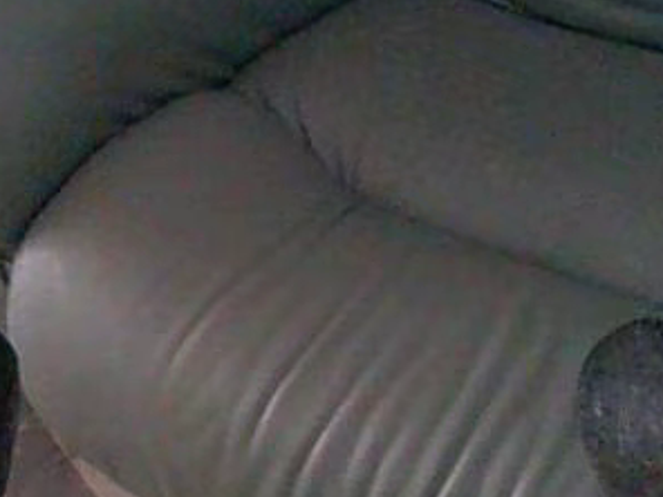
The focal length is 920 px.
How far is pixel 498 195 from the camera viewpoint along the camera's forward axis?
606 mm

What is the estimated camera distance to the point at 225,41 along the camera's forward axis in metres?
0.693

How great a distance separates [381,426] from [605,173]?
0.257m

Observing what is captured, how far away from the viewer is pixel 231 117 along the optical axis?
0.649m

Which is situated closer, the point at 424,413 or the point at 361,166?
the point at 424,413

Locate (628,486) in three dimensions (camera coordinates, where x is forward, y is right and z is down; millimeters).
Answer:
(92, 29, 24)

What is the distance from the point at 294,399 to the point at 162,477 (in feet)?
0.371

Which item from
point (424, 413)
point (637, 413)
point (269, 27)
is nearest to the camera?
point (637, 413)

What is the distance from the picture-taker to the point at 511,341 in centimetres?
49.3

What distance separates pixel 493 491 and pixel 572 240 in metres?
0.197

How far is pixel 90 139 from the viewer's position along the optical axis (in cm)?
60.2

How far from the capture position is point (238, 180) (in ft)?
1.948

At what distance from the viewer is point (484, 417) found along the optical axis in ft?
1.498

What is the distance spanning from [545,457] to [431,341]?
0.088 m

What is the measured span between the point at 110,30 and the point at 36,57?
5.9 centimetres

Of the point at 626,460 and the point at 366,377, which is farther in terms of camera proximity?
the point at 366,377

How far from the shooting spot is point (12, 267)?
58.8 centimetres

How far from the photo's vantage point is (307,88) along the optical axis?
0.693 meters

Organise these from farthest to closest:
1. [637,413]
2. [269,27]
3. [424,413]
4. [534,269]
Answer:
[269,27] > [534,269] > [424,413] > [637,413]

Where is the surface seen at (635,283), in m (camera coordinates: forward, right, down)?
(0.553, 0.177, 0.021)

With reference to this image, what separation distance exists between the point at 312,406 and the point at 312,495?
0.153ft

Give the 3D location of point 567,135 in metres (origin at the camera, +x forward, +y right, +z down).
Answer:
(0.650, 0.161, -0.077)

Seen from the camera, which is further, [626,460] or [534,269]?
[534,269]
